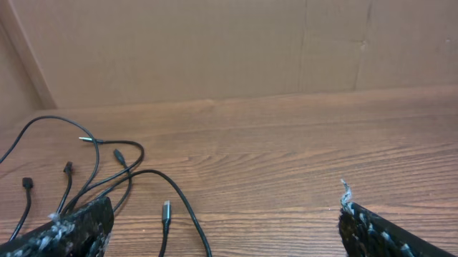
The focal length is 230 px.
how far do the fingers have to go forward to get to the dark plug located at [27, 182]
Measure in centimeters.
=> 22.2 centimeters.
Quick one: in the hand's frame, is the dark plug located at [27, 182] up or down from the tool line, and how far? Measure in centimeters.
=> Down 16.7 centimeters.
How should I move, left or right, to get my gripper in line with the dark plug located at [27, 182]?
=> Left.
